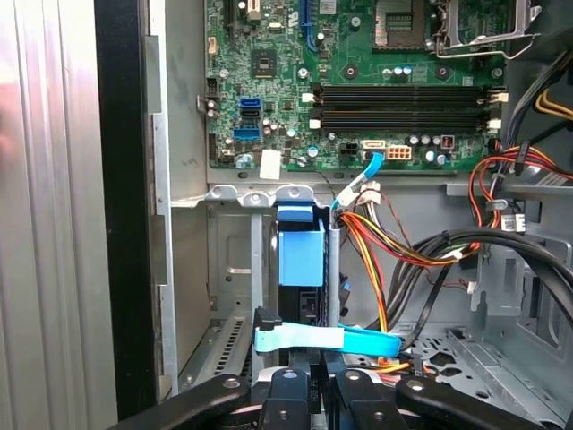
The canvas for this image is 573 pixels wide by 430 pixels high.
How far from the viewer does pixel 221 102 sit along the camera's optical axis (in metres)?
0.30

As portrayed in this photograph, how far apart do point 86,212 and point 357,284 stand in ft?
0.88

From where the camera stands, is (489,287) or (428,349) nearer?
(489,287)

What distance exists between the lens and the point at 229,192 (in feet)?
0.54

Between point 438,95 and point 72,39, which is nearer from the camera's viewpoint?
point 438,95

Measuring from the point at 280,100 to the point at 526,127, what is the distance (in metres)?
0.21

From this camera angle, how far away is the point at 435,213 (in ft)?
1.04

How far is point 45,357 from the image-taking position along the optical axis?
0.36m

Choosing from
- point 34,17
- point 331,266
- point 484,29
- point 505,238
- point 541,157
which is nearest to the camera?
point 331,266

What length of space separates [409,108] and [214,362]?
249mm

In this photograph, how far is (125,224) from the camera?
6.06 inches

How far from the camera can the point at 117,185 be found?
15.2 cm

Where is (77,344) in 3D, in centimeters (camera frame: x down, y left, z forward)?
(12.6, 21.1, 35.3)

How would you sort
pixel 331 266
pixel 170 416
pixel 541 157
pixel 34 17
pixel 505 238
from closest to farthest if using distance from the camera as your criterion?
pixel 170 416
pixel 331 266
pixel 505 238
pixel 541 157
pixel 34 17

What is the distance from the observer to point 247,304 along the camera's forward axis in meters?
0.34

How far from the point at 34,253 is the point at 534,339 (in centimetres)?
43.7

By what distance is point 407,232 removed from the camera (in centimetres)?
32.2

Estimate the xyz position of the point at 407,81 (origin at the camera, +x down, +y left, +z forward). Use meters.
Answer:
(-0.114, -0.101, 0.293)

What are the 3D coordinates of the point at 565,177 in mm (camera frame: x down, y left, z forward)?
(-31, -207, 260)

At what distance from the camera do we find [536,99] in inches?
10.73

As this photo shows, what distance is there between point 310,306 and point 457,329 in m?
0.22

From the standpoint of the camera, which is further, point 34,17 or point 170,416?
point 34,17

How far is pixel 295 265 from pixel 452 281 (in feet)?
0.71
